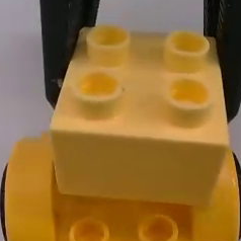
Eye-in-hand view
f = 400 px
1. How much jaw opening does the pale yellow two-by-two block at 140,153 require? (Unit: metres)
0.032 metres or so.
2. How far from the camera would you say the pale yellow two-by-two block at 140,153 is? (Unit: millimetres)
That's 75 millimetres.
